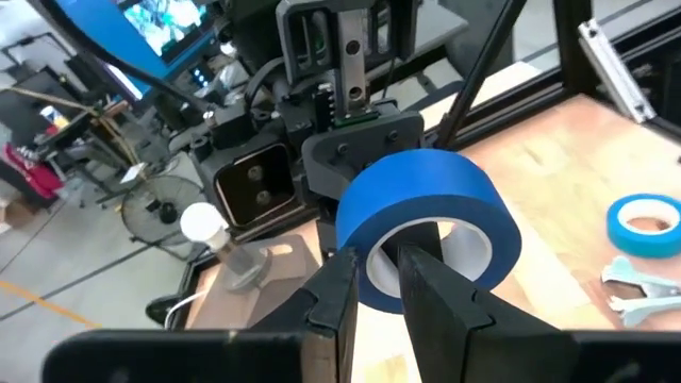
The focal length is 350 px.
### In 3D, how far are the fingertips from the blue tape roll seen at (642, 244) in millimeters?
331 mm

